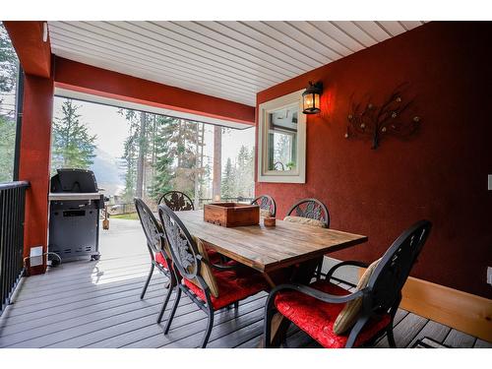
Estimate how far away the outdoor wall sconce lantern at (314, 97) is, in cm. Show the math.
Edge pixels: (314, 81), (309, 114)
Physical size: about 40.8 cm
Size in pixels = sqrt((314 - 309)^2 + (114 - 81)^2) = 33 px
Focal length: about 240 px
Distance = focal length * physical size / size in pixels = 240 * 40.8 / 33 = 296.7 cm
